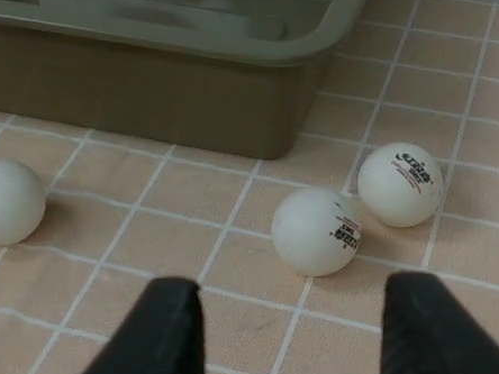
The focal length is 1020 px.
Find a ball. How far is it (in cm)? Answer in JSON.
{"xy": [1, 189], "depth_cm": 47.0}
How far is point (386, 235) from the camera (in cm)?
48.7
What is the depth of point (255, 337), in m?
0.438
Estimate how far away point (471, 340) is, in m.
0.097
